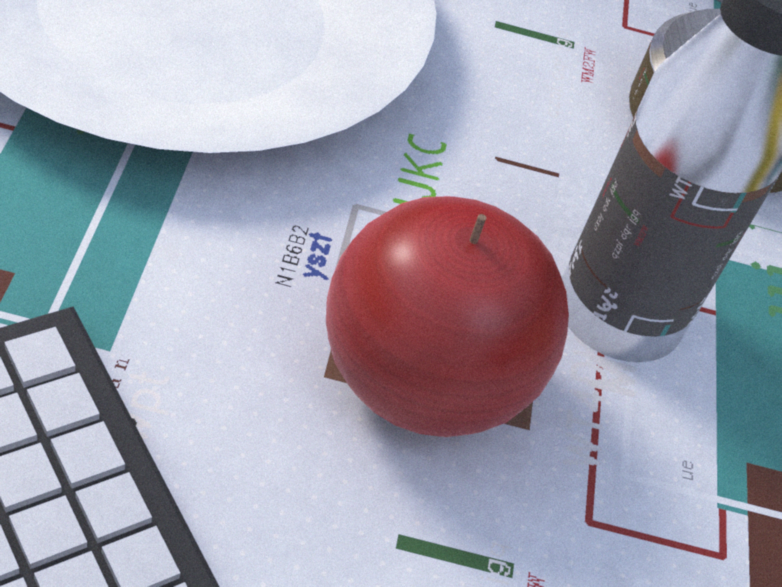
> Please determine how far apart the spot at pixel (x=644, y=100) and the spot at pixel (x=706, y=500) are. Answer in inches.
5.2 inches
> please estimate depth for the spot at pixel (x=665, y=46)
Answer in inches.
20.4 inches
> Length of the straight line joining the spot at pixel (x=33, y=210) and the spot at pixel (x=445, y=379) in inches?
6.6 inches
> How far are the spot at pixel (x=68, y=100) and the spot at pixel (x=448, y=327) from each other in inches?
7.2 inches
> Depth estimate for the spot at pixel (x=448, y=327), please. Answer in inches.
14.3 inches
> the depth at the spot at pixel (x=68, y=100) in inches?
18.1 inches
> Can you tell how far the spot at pixel (x=644, y=100) is from the camera in inches?
15.6 inches
